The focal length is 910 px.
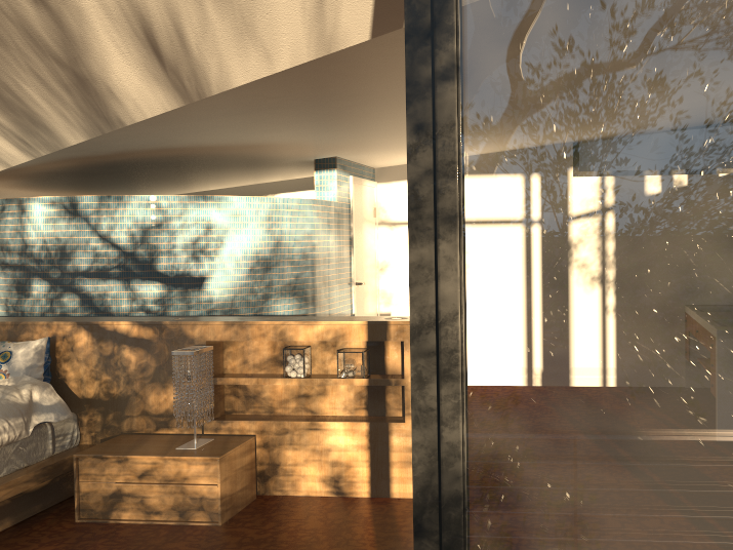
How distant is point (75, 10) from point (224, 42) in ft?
1.86

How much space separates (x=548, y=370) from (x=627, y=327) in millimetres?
192

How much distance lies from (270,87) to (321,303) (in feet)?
9.27

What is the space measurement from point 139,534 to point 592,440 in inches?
128

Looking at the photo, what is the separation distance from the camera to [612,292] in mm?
1867

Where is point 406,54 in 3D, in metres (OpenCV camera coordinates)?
(0.09, -0.49, 2.01)

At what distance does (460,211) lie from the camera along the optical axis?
1.94 metres

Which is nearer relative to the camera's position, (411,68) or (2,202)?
(411,68)

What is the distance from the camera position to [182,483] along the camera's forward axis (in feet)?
15.5

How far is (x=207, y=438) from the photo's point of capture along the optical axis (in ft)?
16.7

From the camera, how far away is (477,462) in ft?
6.41

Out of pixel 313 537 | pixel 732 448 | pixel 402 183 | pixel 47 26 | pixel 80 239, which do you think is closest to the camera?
pixel 732 448

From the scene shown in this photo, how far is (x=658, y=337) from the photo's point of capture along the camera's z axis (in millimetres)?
1846

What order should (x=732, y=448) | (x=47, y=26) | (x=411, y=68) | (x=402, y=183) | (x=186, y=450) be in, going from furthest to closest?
(x=402, y=183) → (x=186, y=450) → (x=47, y=26) → (x=411, y=68) → (x=732, y=448)

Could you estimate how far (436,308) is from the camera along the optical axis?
2014 millimetres

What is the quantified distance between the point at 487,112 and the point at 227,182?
22.7 ft

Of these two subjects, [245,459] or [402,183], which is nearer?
[245,459]

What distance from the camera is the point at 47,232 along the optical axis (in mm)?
6349

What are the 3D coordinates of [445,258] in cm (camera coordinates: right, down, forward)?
(17, -4, 195)

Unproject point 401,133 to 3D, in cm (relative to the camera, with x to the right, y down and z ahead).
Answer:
(26, -102, 660)

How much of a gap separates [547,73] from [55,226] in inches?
199

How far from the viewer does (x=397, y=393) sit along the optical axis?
5203 millimetres
